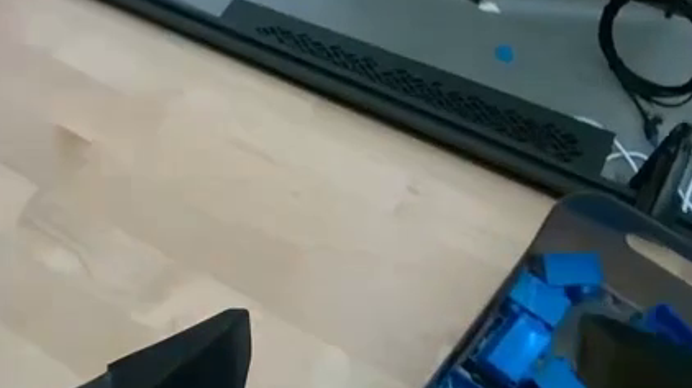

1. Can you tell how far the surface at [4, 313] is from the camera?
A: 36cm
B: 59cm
A: 36cm
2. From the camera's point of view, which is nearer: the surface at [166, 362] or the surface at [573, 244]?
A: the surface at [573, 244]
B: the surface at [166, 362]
B: the surface at [166, 362]
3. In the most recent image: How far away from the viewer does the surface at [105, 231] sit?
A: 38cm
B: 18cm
A: 38cm
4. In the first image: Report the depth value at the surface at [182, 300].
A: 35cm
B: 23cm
A: 35cm
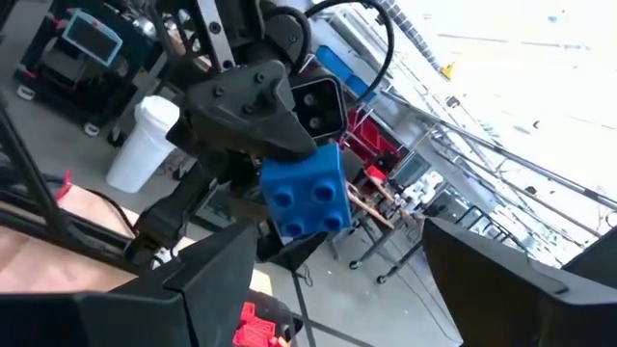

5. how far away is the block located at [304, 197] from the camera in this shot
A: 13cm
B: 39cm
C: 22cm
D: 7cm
A: 13cm
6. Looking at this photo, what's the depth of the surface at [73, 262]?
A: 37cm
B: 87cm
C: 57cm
C: 57cm
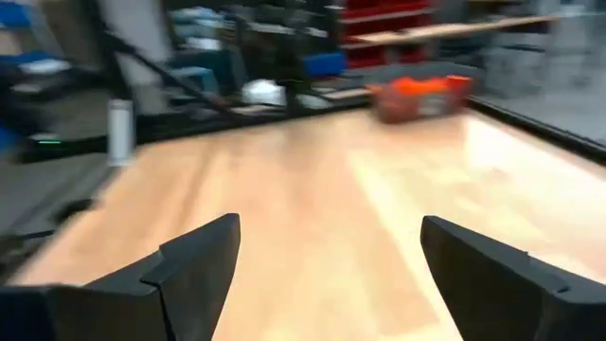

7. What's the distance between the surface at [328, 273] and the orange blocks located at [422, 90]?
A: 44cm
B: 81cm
A: 44cm
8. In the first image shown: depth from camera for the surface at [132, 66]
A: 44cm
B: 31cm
A: 44cm
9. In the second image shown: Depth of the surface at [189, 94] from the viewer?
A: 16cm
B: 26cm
A: 16cm
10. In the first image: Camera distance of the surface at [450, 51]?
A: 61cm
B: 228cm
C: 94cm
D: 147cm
D: 147cm
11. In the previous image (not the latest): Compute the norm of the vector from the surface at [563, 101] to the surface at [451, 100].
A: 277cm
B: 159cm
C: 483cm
B: 159cm
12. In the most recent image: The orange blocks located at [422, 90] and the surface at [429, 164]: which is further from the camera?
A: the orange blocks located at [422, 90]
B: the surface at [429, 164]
A: the orange blocks located at [422, 90]
